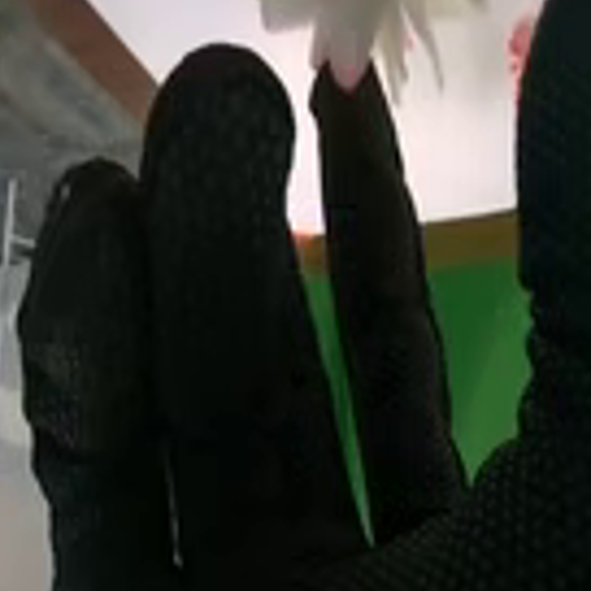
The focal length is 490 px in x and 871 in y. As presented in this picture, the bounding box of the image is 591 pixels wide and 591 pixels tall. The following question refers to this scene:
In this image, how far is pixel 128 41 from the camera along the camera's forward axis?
0.203m

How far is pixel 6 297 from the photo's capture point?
2.583 meters

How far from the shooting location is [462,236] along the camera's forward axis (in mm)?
318

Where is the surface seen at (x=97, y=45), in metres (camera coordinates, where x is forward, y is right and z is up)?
(0.206, -0.084, 0.060)

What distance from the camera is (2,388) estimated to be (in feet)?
8.406

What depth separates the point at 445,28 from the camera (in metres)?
0.183

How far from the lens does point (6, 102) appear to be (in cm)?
185.7

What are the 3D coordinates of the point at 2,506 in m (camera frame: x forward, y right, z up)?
(2.843, -1.706, -0.689)

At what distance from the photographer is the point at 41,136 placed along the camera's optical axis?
6.658ft

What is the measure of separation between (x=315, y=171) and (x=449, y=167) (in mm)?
72

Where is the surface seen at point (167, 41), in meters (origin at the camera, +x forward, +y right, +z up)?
(0.201, -0.053, 0.059)

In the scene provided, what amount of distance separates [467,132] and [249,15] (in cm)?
10.9

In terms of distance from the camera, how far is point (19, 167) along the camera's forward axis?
7.245 ft

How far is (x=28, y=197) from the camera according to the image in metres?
2.424
